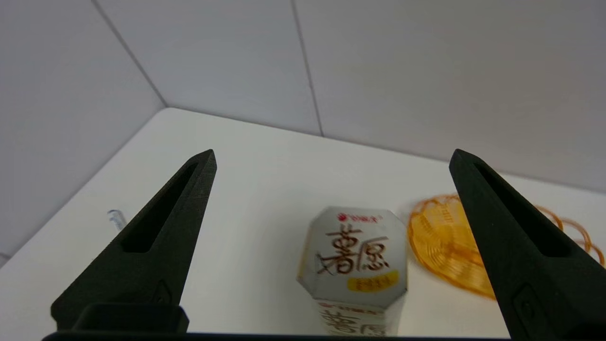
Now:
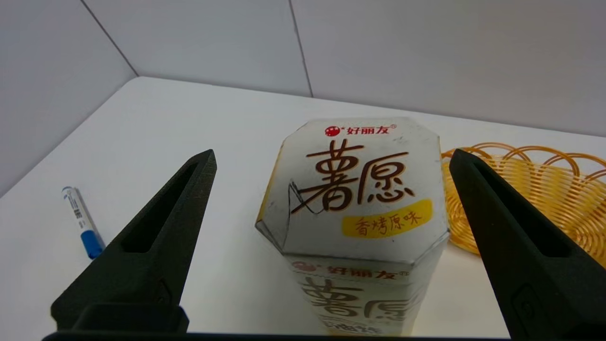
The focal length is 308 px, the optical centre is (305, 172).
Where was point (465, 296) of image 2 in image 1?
[443, 316]
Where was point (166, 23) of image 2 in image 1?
[199, 69]
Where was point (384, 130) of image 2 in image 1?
[374, 220]
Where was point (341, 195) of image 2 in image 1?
[347, 263]
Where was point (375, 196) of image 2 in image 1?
[366, 265]
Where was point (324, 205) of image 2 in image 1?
[337, 269]
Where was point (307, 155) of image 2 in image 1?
[326, 234]
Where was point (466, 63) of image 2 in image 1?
[451, 122]
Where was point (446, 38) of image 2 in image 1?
[434, 102]
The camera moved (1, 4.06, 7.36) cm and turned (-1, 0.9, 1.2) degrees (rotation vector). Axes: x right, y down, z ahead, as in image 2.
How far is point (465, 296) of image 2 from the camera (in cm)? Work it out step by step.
Match in image 1: (443, 316)
Lens distortion: small
With the camera's turn undone = (443, 316) rotated by (1, -0.9, -1.2) degrees = (439, 306)
Parallax in x = 439 − 465 = -26 px
Pixels from centre = 439 − 305 = 134 px
Depth = (focal length × move right − pixels from centre × move ahead) / parallax = (308 × 1 − 134 × 7.36) / (-26) = (308 − 986.24) / (-26) = -678.24 / (-26) = 26.1 cm
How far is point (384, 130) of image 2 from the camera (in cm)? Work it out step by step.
Match in image 1: (374, 220)
Lens distortion: small
With the camera's turn undone = (374, 220) rotated by (1, -0.9, -1.2) degrees = (370, 213)
Parallax in y = 213 − 130 = 83 px
Pixels from centre = 213 − 172 = 41 px
Depth = (focal length × move down − pixels from centre × move ahead) / parallax = (308 × 4.06 − 41 × 7.36) / 83 = (1250.48 − 301.76) / 83 = 948.72 / 83 = 11.4 cm
